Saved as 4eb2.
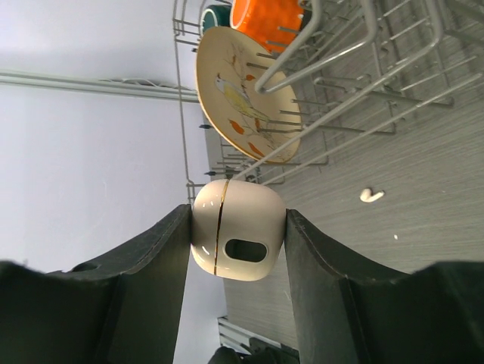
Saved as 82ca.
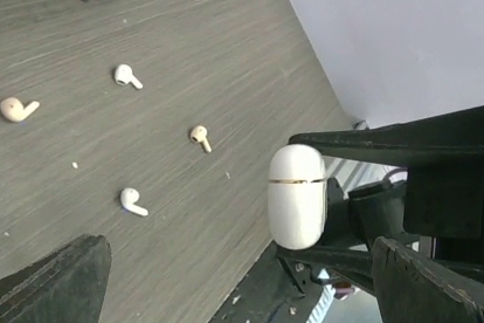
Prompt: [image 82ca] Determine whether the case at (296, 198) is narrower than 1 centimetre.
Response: No.

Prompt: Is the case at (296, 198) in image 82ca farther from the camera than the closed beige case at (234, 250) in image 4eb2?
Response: Yes.

